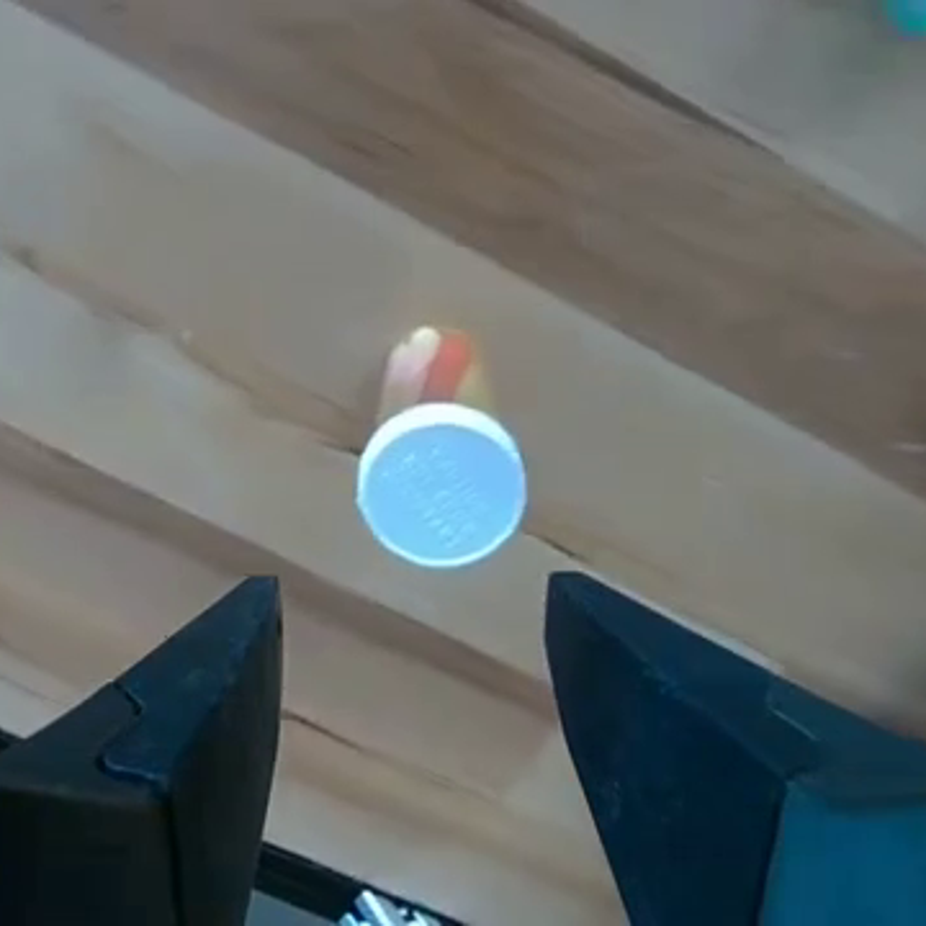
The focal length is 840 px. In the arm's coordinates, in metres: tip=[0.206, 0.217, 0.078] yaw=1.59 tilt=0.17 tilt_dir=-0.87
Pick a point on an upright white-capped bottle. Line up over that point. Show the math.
Upright white-capped bottle: at (441, 484)
Going straight down, the gripper lands at: (436, 526)
Offset right in the picture ≈ 0.000 m
Offset up in the picture ≈ 0.007 m
Picture right, in the arm's axes = (cos(yaw), sin(yaw)) = (cos(1.59), sin(1.59)) = (-0.019, 1.000)
Picture up, in the arm's axes = (-sin(yaw), cos(yaw)) = (-1.000, -0.019)
Move = offset right × picture right + offset up × picture up = 0.000 × (-0.019, 1.000) + 0.007 × (-1.000, -0.019) = (-0.007, 0.000) m
Target = tip + move = (0.206, 0.217) + (-0.007, 0.000) = (0.199, 0.217) m
Distance to move = √((-0.007)² + 0.000²) = 0.007 m
Already lined up (within 0.02 m)? 0.007 < 0.02, so yes
